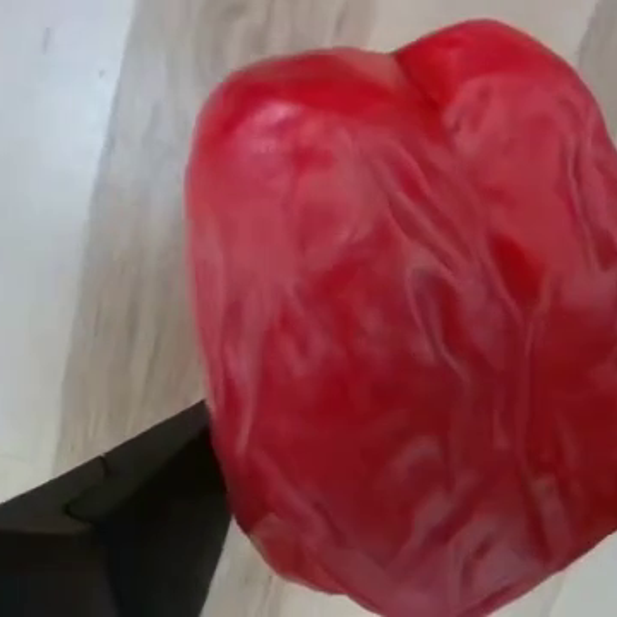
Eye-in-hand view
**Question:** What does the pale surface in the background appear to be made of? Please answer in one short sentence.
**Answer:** It appears to be made of wood or a wood-effect material.

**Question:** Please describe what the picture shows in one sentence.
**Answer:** The picture shows a glossy, wrinkled red object resembling a pepper close to the camera, with a black gripper part at the lower left and a pale wood-grained surface behind.

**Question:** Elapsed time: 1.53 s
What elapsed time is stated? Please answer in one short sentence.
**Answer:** The stated elapsed time is 1.53 seconds.

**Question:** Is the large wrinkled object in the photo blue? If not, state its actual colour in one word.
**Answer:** Red

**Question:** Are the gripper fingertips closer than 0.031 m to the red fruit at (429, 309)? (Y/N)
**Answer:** N

